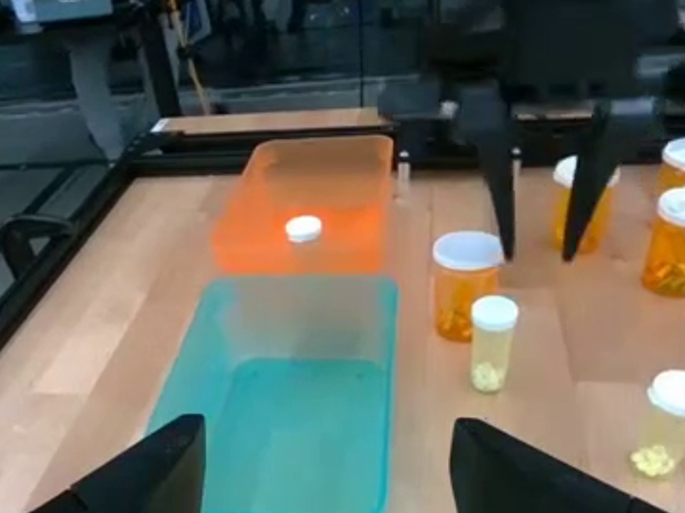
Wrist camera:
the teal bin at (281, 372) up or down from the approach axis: Down.
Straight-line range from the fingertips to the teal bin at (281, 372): 33.0 cm.
